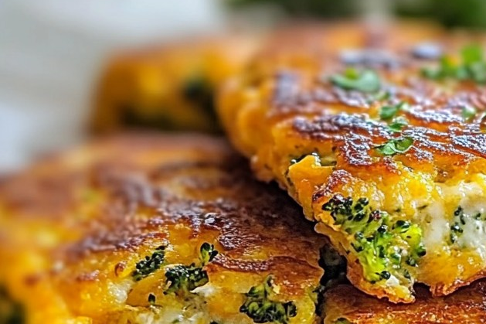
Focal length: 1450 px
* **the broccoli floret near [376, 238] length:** 1.6 centimeters
